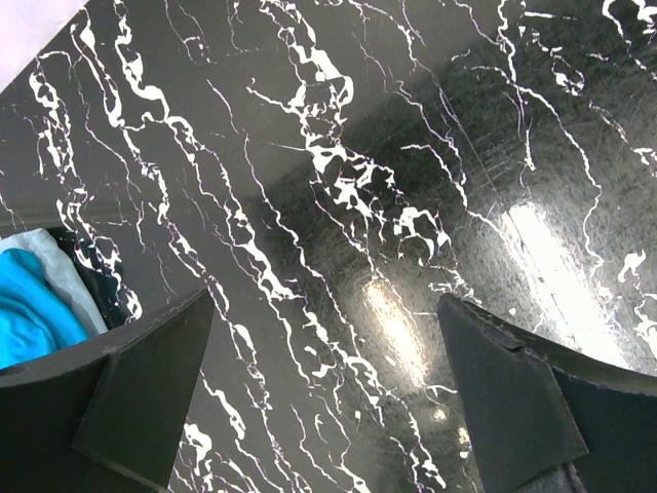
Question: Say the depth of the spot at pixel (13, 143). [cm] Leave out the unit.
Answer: 41.8

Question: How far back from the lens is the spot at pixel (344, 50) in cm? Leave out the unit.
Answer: 30.3

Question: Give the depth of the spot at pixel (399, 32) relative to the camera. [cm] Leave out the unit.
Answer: 28.9

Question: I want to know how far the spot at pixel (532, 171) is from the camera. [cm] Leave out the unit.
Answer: 27.6

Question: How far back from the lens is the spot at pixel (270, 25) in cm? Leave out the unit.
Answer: 31.7

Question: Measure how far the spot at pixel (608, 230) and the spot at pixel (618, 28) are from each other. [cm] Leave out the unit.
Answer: 12.8

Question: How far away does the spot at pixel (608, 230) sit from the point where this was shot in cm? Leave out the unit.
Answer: 26.8

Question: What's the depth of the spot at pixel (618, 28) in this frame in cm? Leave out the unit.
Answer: 25.0

